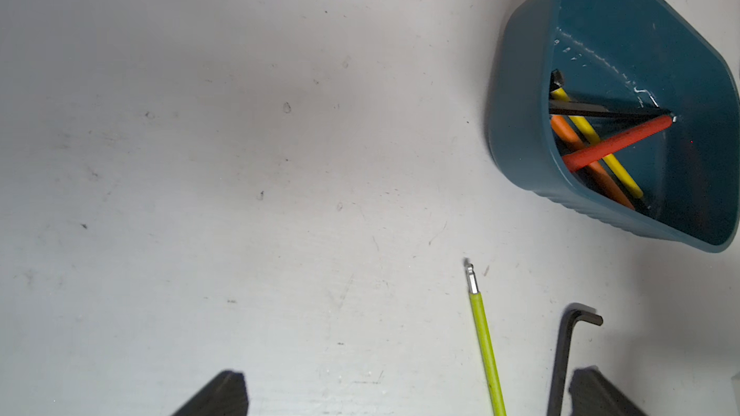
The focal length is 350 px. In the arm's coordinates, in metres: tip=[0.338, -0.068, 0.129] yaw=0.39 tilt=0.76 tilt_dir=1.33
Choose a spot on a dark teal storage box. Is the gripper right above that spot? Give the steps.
Dark teal storage box: pixel (595, 28)
Spot straight below the gripper: (308, 304)
Gap right in the picture ≈ 0.218 m
Gap up in the picture ≈ 0.191 m
Picture right, in the arm's axes = (cos(yaw), sin(yaw)) = (cos(0.39), sin(0.39)) = (0.925, 0.380)
Picture up, in the arm's axes = (-sin(yaw), cos(yaw)) = (-0.380, 0.925)
Move = gap right × picture right + gap up × picture up = 0.218 × (0.925, 0.380) + 0.191 × (-0.380, 0.925) = (0.129, 0.260) m
Goal = tip + move = (0.338, -0.068) + (0.129, 0.260) = (0.467, 0.192) m
Distance to move = √(0.129² + 0.260²) = 0.290 m
Lined up (within 0.02 m)? 0.290 ≥ 0.02, so no
